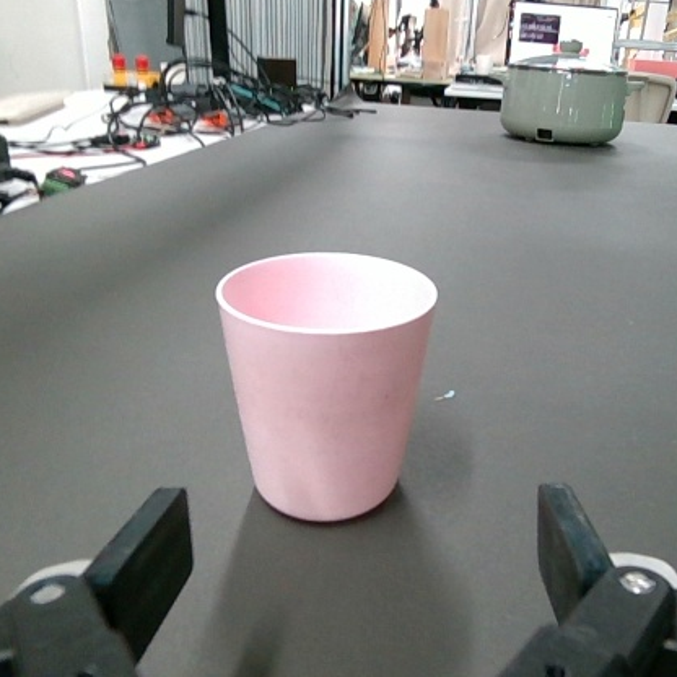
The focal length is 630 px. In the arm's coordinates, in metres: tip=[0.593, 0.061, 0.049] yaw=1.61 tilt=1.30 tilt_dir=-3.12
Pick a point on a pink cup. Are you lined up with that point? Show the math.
Pink cup: pixel (342, 401)
Where the gripper would land if it went straight down: (365, 653)
Gap right in the image ≈ -0.010 m
Gap up in the image ≈ 0.044 m
Image right, in the arm's axes = (cos(yaw), sin(yaw)) = (cos(1.61), sin(1.61)) = (-0.039, 0.999)
Image up, in the arm's axes = (-sin(yaw), cos(yaw)) = (-0.999, -0.039)
Move = gap right · image right + gap up · image up = -0.010 · (-0.039, 0.999) + 0.044 · (-0.999, -0.039) = (-0.044, -0.012) m
Goal = tip + move = (0.593, 0.061) + (-0.044, -0.012) = (0.549, 0.049) m
Distance to move = √((-0.044)² + (-0.012)²) = 0.046 m
Lined up (within 0.02 m)? 0.046 ≥ 0.02, so no
